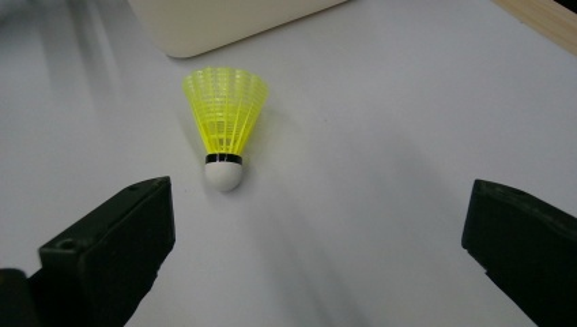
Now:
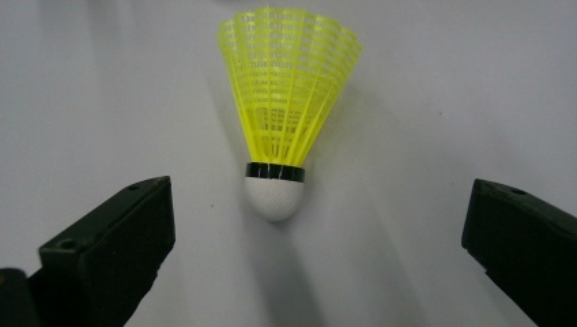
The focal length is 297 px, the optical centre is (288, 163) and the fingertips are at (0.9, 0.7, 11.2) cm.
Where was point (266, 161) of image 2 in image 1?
[217, 152]
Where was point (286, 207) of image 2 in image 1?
[232, 180]
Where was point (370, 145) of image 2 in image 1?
[284, 143]
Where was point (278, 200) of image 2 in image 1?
[226, 175]
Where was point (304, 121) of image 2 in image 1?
[236, 127]
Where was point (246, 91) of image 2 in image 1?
[201, 114]
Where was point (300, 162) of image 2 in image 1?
[238, 152]
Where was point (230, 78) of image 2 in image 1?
[191, 107]
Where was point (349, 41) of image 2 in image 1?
[257, 82]
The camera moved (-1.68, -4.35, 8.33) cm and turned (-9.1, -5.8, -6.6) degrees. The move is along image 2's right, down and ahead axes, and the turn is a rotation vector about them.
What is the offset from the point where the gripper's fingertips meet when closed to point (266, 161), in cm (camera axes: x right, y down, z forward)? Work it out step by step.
Match in image 1: (217, 152)
Lens distortion: small
Corrected for the turn = (217, 152) rotated by (9.1, 5.8, 6.6) degrees = (251, 98)
Parallax in y = 98 - 161 = -63 px
Pixels from centre = 98 - 163 = -65 px
Depth = (focal length * move down - pixels from centre * move ahead) / parallax = (297 * (-4.35) - (-65) * 8.33) / (-63) = (-1291.95 - (-541.45)) / (-63) = -750.5 / (-63) = 11.9 cm
Right of the camera = (x - centre x) * depth / focal length = (266 - 288) * 11.9 / 297 = -0.9 cm
Down from the camera = (y - centre y) * depth / focal length = (161 - 163) * 11.9 / 297 = -0.1 cm
From the fingertips = (right, down, depth) - fingertips = (-0.9, -0.1, 11.9) - (0.9, 0.7, 11.2) = (-1.8, -0.8, 0.7) cm
Between the fingers? maybe
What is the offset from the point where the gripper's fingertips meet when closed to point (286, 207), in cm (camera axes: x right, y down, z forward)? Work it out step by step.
Match in image 1: (232, 180)
Lens distortion: small
Corrected for the turn = (232, 180) rotated by (9.1, 5.8, 6.6) degrees = (264, 128)
Parallax in y = 128 - 207 = -79 px
Pixels from centre = 128 - 163 = -35 px
Depth = (focal length * move down - pixels from centre * move ahead) / parallax = (297 * (-4.35) - (-35) * 8.33) / (-79) = (-1291.95 - (-291.55)) / (-79) = -1000.4 / (-79) = 12.7 cm
Right of the camera = (x - centre x) * depth / focal length = (286 - 288) * 12.7 / 297 = -0.1 cm
Down from the camera = (y - centre y) * depth / focal length = (207 - 163) * 12.7 / 297 = 1.9 cm
From the fingertips = (right, down, depth) - fingertips = (-0.1, 1.9, 12.7) - (0.9, 0.7, 11.2) = (-1.0, 1.2, 1.5) cm
Between the fingers? maybe
